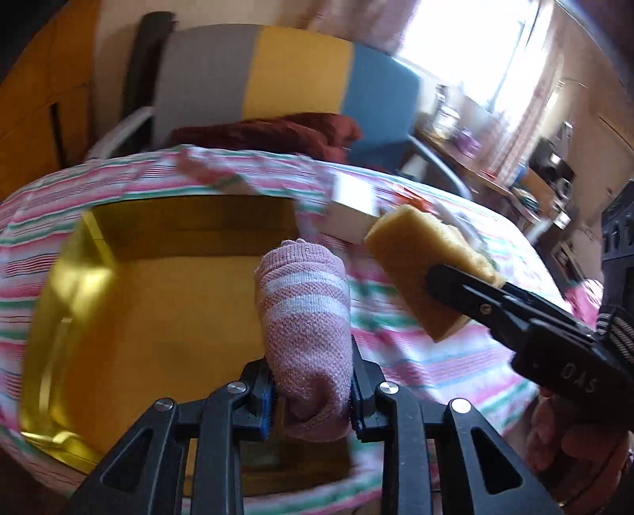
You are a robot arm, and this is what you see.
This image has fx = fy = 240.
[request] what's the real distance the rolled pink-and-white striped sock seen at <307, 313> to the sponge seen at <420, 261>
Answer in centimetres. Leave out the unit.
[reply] 8.2
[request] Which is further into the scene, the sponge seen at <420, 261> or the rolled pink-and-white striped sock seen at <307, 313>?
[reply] sponge
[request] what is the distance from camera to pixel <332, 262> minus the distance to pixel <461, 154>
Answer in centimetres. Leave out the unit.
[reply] -99.1
